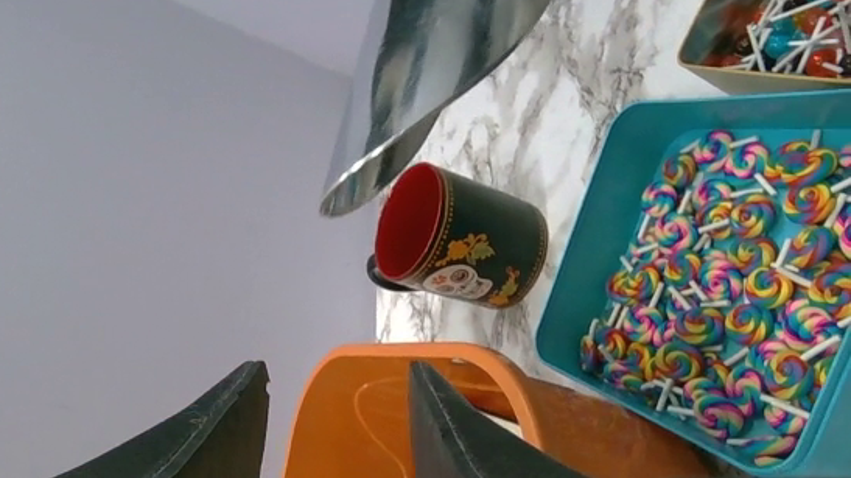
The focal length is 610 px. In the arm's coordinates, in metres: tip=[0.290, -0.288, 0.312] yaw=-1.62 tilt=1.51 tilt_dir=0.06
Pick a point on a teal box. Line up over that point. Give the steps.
Teal box: at (644, 128)
Where the gripper would land: right of the image
Error right in the image ≈ -0.039 m
Error up in the image ≈ 0.252 m
Image right, in the arm's axes = (cos(yaw), sin(yaw)) = (cos(-1.62), sin(-1.62)) = (-0.049, -0.999)
Image up, in the arm's axes = (-sin(yaw), cos(yaw)) = (0.999, -0.049)
Move = error right × image right + error up × image up = -0.039 × (-0.049, -0.999) + 0.252 × (0.999, -0.049) = (0.254, 0.027) m
Target = tip + move = (0.290, -0.288) + (0.254, 0.027) = (0.544, -0.261) m
Length of the move = √(0.254² + 0.027²) = 0.255 m
Lined up before moving (within 0.02 m)? 0.255 ≥ 0.02, so no
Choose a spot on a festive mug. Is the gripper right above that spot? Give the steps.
Festive mug: at (458, 237)
Where the gripper would land: right of the image
Error right in the image ≈ -0.176 m
Error up in the image ≈ 0.234 m
Image right, in the arm's axes = (cos(yaw), sin(yaw)) = (cos(-1.62), sin(-1.62)) = (-0.049, -0.999)
Image up, in the arm's axes = (-sin(yaw), cos(yaw)) = (0.999, -0.049)
Move = error right × image right + error up × image up = -0.176 × (-0.049, -0.999) + 0.234 × (0.999, -0.049) = (0.242, 0.164) m
Target = tip + move = (0.290, -0.288) + (0.242, 0.164) = (0.532, -0.124) m
Length of the move = √(0.242² + 0.164²) = 0.292 m
Lined up (within 0.02 m)? 0.292 ≥ 0.02, so no
